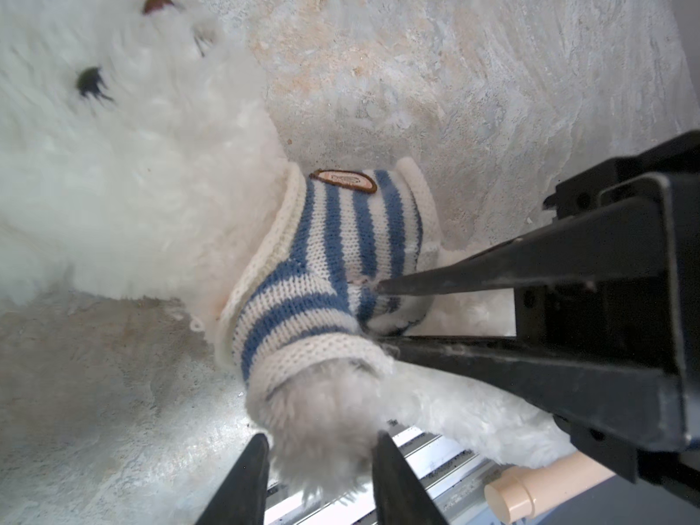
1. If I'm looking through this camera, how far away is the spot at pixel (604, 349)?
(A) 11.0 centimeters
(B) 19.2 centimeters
A
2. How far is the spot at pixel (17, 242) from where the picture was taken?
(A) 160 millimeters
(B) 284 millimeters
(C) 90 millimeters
C
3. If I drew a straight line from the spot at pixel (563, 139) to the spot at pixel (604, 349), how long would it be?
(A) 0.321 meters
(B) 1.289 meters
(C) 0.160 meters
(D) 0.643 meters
A
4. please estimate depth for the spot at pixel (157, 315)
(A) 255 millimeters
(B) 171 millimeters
B
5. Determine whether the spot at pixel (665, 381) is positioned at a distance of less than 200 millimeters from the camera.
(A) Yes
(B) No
A
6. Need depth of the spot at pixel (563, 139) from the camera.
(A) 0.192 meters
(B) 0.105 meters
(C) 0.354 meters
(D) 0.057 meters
C
